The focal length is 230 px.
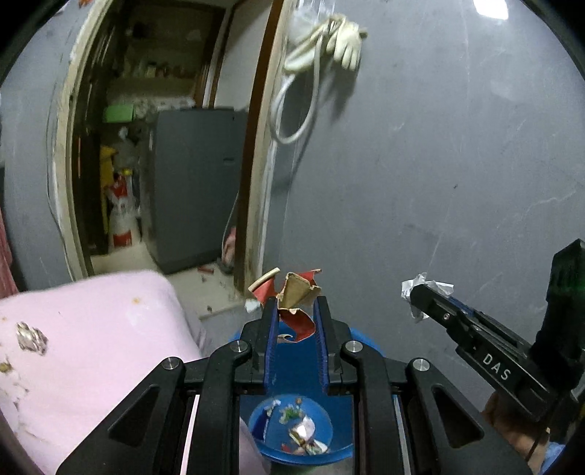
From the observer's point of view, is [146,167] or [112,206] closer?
[146,167]

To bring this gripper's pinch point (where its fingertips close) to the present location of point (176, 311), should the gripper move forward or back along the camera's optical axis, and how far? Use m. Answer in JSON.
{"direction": "forward", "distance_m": 0.135}

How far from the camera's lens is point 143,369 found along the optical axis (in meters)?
0.158

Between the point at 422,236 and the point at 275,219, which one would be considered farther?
the point at 275,219

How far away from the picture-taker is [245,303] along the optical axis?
1.025m

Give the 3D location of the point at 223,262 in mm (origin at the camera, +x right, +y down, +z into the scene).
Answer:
(-400, 91, 1231)

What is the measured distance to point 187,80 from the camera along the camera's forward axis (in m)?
1.343

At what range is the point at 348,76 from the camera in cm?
58.1

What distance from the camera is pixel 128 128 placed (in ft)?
3.450

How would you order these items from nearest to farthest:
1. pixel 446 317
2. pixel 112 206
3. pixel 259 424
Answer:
pixel 446 317 → pixel 259 424 → pixel 112 206

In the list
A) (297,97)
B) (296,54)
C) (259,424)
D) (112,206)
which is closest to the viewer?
(259,424)

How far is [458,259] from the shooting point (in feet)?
1.532

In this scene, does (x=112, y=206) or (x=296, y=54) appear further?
(x=112, y=206)

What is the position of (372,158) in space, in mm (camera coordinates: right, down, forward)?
(234, -263, 607)

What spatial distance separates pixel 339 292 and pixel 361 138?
0.536m

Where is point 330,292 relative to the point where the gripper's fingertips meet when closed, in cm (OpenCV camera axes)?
(14.0, 14.2, 70.2)

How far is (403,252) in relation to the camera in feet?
1.934

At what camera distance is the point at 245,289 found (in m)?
1.046

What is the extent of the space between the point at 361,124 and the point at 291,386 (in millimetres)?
768

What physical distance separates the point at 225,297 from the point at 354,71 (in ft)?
3.602

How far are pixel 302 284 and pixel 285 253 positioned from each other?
2.851ft

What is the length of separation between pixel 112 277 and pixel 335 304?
73.1 centimetres

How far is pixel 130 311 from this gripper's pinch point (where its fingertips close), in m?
0.230

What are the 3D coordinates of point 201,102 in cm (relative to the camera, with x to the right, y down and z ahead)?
(-76.6, -119.3, 145.8)

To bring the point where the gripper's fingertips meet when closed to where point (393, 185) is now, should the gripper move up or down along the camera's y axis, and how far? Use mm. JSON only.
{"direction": "up", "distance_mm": 208}

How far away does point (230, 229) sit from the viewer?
122.9 centimetres

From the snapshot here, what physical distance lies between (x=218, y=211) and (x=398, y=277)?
94.2 cm
